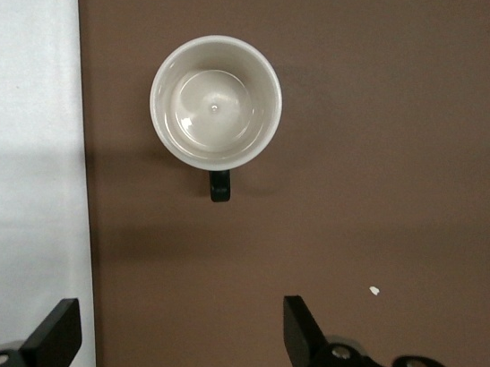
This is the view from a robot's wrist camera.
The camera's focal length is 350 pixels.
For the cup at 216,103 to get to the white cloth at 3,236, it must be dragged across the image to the left.
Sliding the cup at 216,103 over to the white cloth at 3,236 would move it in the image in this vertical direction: down.
